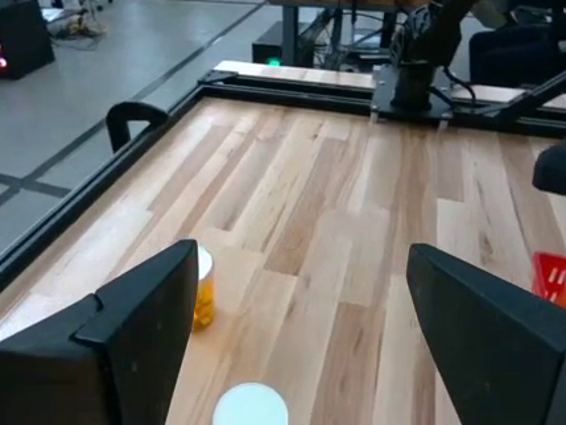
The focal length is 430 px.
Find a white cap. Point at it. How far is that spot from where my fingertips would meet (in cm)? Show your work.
Where the fingertips would meet: at (310, 265), depth ≈ 11.0 cm
White cap: at (251, 404), depth ≈ 25.7 cm
Ahead = object depth − fingertip depth = 25.7 − 11.0 = 14.7 cm
Right of the fingertips ≈ -2.2 cm
Down from the fingertips ≈ 11.0 cm
Straight-line distance = √(ahead² + right² + down²) = √(14.7² + (-2.2)² + 11.0²) = 18.5 cm
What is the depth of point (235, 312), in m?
0.39
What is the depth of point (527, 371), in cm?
6.6
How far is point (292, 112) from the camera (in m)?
0.72
